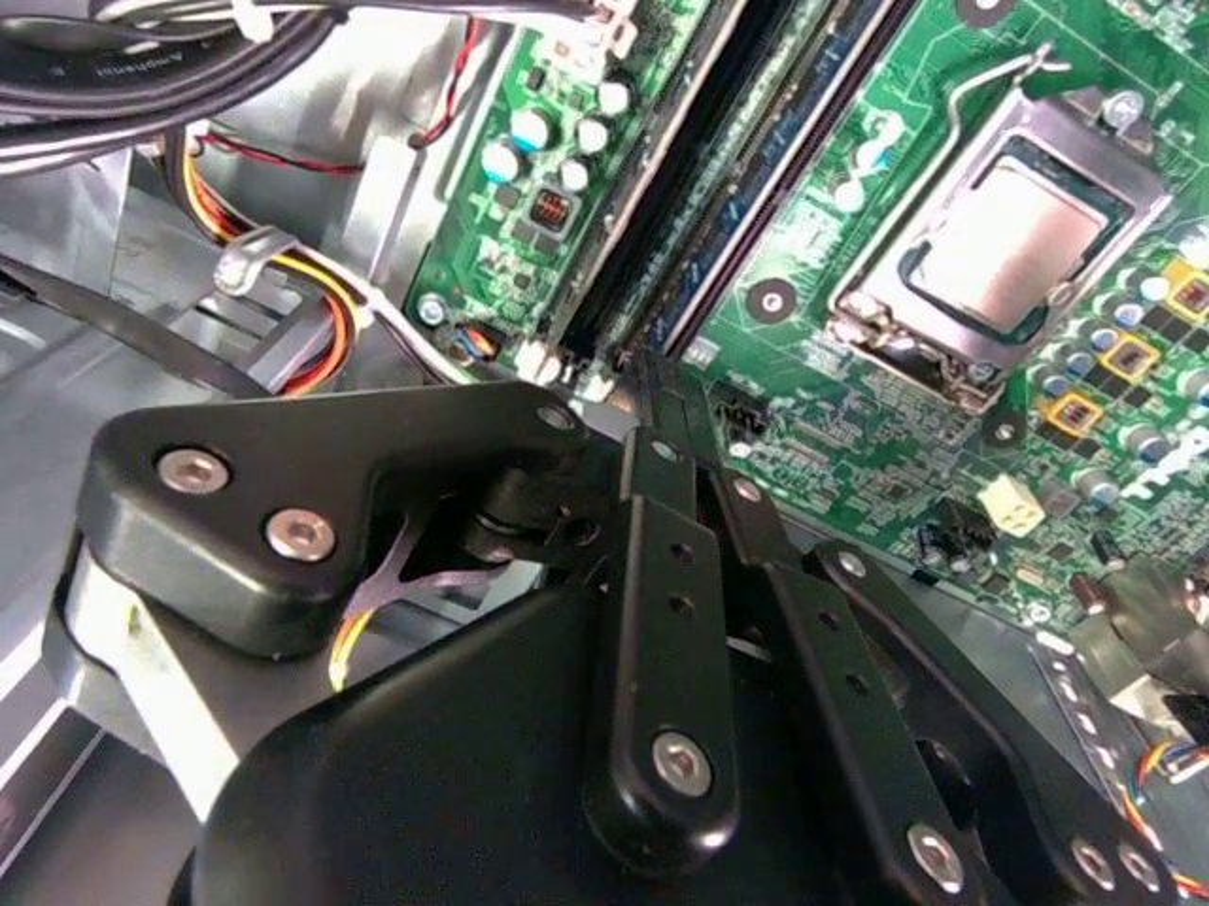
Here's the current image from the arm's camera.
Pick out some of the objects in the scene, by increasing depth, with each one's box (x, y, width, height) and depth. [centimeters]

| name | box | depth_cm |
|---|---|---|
| black cable bundle | [0, 9, 342, 167] | 10.9 |
| multicolored wire bundle | [168, 147, 193, 249] | 15.7 |
| green motherboard | [408, 0, 334, 340] | 16.2 |
| multicolored wire bundle | [455, 327, 44, 35] | 19.0 |
| multicolored wire bundle | [1122, 742, 87, 160] | 19.4 |
| green motherboard | [682, 0, 527, 632] | 20.2 |

